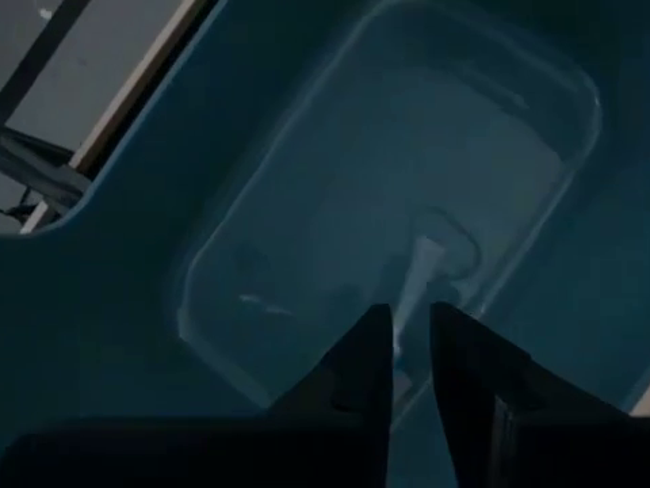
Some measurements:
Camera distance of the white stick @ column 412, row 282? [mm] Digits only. 224
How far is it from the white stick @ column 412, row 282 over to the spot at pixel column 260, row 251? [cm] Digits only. 8.3
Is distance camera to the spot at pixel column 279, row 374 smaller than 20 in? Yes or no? yes
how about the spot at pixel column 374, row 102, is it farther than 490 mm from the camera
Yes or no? no
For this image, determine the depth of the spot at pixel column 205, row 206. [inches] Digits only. 9.5
